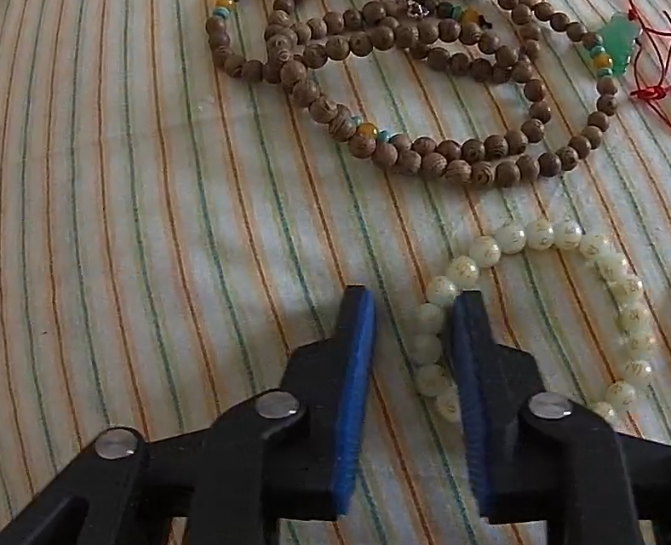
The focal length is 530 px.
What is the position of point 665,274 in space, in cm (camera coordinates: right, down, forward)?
(8.8, 0.4, 12.2)

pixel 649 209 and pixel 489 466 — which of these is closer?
pixel 489 466

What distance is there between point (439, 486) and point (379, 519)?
15mm

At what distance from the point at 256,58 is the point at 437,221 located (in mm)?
73

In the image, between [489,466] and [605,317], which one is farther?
[605,317]

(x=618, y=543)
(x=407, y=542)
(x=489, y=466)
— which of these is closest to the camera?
(x=618, y=543)

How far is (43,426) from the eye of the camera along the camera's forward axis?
11.6 cm

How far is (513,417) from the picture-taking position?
0.080 meters

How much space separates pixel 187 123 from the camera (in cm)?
14.0

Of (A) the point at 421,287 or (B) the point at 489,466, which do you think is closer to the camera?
(B) the point at 489,466

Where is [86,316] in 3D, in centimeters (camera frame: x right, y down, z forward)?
(-6.4, 1.3, 12.4)

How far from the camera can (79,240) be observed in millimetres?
130

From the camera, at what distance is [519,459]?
73 millimetres

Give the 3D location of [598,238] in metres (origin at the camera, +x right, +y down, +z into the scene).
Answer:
(0.067, -0.007, 0.124)

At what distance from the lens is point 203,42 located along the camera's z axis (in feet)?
0.490

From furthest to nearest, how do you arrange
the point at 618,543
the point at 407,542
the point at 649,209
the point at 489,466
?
the point at 649,209, the point at 407,542, the point at 489,466, the point at 618,543

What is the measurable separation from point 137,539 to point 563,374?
0.098 m

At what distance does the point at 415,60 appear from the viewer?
145mm

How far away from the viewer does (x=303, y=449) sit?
7.7 cm

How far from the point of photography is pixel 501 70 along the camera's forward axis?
0.456 ft

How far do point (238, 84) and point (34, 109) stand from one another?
70 millimetres

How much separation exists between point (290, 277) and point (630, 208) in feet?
0.307

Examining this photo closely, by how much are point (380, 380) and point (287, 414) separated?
0.138 ft
